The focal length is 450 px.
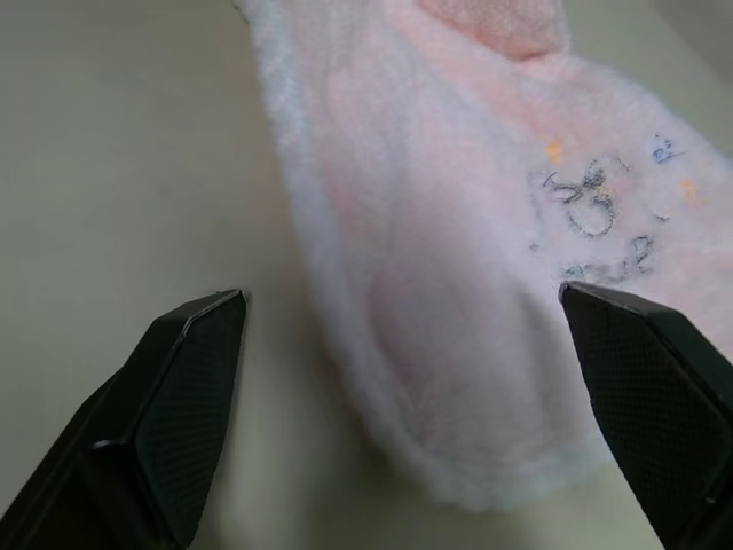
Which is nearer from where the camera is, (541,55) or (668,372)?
(668,372)

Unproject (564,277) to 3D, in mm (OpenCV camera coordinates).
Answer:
(59, 1, 133)

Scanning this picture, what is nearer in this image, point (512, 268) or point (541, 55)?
point (512, 268)

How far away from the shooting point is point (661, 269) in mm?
147

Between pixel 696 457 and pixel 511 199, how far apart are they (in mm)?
91

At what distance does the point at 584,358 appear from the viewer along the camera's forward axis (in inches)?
3.67

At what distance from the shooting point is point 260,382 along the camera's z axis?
0.316ft

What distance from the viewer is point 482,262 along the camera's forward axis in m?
0.120

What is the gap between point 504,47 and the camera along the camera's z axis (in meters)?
0.167

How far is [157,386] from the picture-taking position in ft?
0.205

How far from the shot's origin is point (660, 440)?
2.69 inches

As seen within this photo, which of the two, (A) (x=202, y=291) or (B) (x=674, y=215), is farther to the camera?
(B) (x=674, y=215)

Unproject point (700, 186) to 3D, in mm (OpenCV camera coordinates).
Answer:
(118, -31, 156)

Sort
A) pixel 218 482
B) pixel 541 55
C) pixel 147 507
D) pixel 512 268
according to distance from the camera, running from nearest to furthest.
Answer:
1. pixel 147 507
2. pixel 218 482
3. pixel 512 268
4. pixel 541 55

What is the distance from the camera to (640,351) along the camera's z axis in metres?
0.073

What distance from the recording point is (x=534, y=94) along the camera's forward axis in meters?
0.161

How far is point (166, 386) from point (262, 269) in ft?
0.138

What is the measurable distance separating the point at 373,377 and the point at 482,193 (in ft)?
0.217

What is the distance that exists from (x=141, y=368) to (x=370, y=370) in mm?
50

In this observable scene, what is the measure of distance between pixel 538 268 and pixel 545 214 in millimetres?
22

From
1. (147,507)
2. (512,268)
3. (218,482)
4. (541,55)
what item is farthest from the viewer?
(541,55)

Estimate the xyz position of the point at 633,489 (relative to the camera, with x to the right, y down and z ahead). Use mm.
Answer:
(46, 36, 76)

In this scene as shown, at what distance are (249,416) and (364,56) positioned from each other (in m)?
0.106
